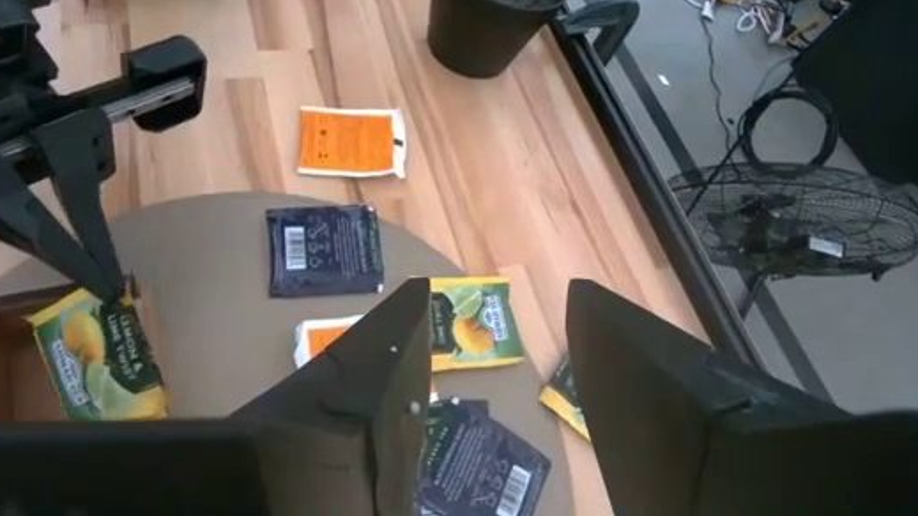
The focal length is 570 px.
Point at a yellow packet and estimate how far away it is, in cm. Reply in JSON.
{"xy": [92, 343], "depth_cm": 26.3}
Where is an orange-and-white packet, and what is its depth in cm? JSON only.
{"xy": [352, 138], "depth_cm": 44.4}
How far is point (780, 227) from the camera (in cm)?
121.2
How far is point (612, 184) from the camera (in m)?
0.504
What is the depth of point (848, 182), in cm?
119.7
